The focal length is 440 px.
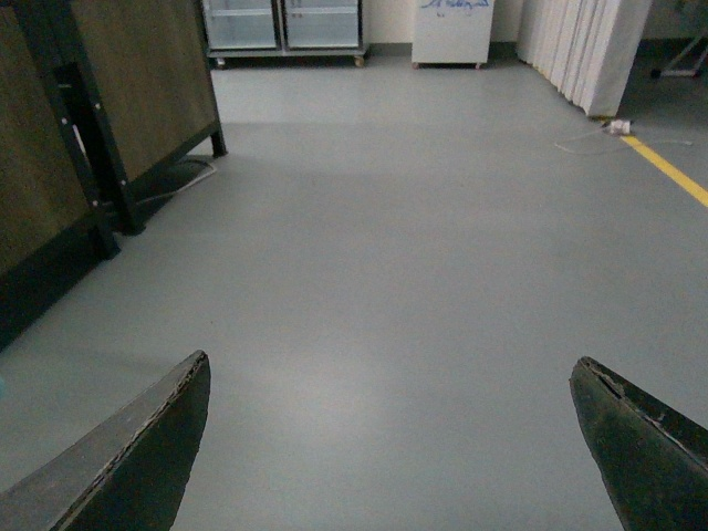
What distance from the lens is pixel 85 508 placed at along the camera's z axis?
2.38 inches

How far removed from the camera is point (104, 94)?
109.8 cm

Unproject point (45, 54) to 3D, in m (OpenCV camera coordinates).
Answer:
(-0.664, -0.466, 0.941)

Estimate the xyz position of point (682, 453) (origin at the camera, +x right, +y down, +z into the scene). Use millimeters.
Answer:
(53, 29, 70)

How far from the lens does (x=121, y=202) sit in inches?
47.40

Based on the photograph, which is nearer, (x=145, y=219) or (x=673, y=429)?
(x=673, y=429)

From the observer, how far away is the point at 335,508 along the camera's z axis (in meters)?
0.60

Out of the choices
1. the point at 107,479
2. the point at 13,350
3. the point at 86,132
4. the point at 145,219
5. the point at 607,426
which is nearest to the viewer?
the point at 107,479

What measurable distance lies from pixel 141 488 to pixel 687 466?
0.291 ft

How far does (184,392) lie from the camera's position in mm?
84

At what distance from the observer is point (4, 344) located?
904 mm

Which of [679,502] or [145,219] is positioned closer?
[679,502]

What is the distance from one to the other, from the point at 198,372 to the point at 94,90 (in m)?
1.23

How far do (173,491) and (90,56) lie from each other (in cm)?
126.6

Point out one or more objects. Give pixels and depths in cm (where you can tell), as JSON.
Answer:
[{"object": "white box", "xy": [451, 31]}, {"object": "dark wooden cabinet", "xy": [101, 101], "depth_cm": 108.6}]

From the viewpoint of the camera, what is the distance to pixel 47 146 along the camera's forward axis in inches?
37.84

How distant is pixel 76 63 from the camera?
101.5cm

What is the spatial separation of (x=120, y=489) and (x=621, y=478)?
89 mm
